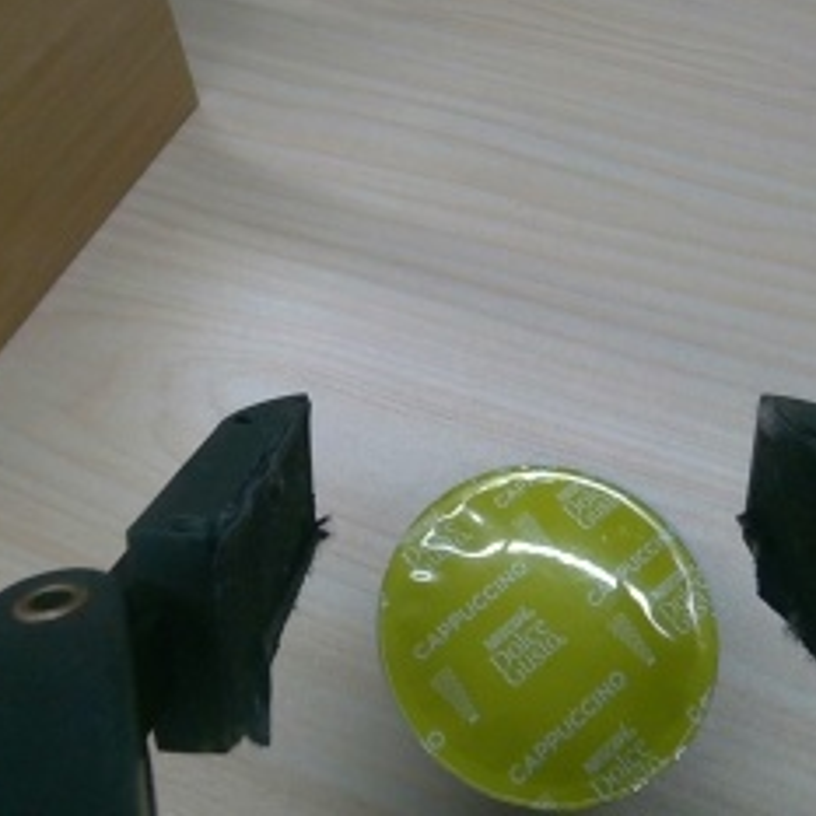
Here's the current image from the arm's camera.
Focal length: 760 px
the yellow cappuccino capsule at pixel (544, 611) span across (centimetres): 5.2
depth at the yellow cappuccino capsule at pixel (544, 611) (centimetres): 11.7
